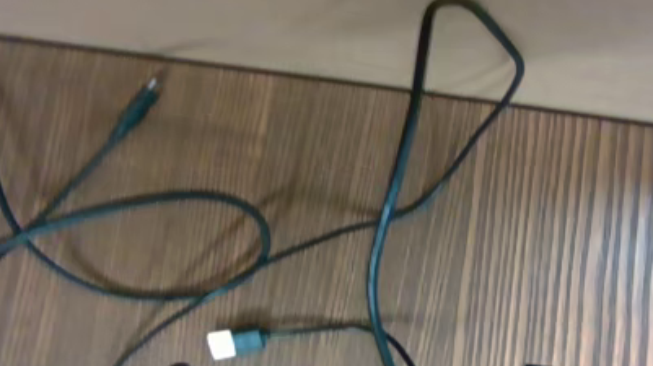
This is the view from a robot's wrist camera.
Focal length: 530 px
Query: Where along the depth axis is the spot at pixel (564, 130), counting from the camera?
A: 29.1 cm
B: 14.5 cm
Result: A: 29.1 cm
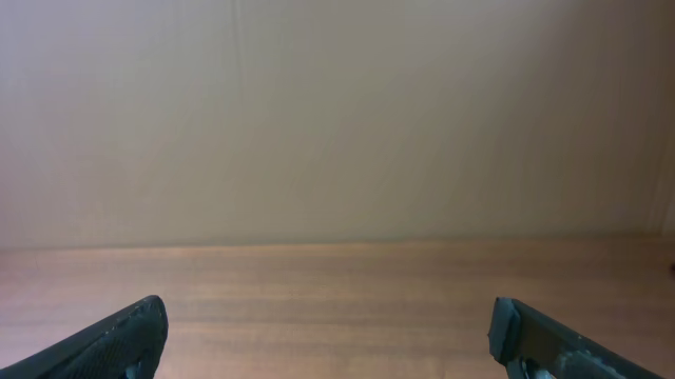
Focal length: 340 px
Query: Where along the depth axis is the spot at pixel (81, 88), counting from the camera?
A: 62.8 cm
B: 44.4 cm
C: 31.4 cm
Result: A: 62.8 cm
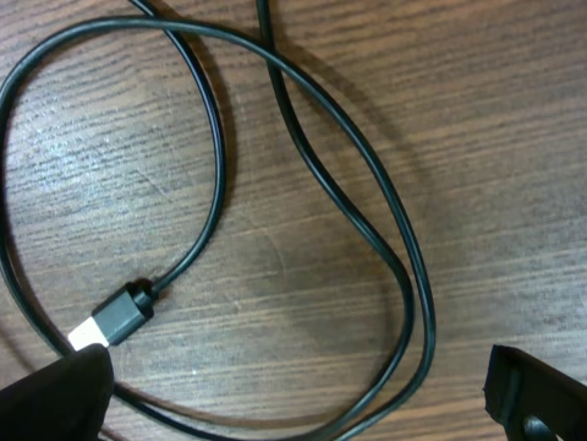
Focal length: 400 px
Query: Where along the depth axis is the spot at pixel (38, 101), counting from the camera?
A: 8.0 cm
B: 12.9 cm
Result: B: 12.9 cm
